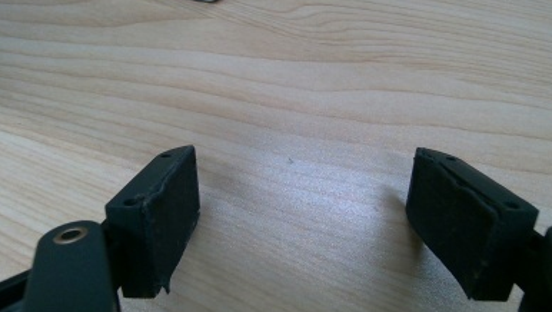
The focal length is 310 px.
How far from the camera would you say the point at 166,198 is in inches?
2.78

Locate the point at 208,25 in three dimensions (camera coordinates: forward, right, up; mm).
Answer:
(149, -32, 62)

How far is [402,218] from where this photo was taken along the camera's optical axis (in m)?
0.10

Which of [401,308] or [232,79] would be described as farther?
[232,79]

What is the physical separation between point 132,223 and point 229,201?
47 mm

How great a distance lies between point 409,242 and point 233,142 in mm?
70

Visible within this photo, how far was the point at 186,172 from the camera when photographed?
0.08 meters

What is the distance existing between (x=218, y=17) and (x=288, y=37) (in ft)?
0.12

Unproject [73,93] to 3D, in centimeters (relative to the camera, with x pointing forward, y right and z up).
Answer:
(12.9, -8.4, 2.6)

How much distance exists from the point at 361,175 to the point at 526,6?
0.445 feet

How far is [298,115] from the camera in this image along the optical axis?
0.406 ft

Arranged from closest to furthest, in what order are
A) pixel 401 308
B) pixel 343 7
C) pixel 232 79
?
pixel 401 308 → pixel 232 79 → pixel 343 7

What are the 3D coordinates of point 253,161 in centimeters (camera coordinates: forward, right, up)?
(11.4, -0.8, -0.2)

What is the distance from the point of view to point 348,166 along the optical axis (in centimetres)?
11.3

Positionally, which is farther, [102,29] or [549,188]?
[102,29]

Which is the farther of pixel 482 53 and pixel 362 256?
pixel 482 53

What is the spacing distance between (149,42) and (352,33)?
0.10m

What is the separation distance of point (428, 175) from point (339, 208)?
3.3cm

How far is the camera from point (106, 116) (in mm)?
123

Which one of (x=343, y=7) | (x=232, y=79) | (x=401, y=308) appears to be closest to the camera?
(x=401, y=308)

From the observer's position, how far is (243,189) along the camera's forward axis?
0.11 metres

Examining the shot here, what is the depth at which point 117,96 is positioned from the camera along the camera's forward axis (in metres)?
0.13

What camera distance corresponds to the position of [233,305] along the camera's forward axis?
0.09m
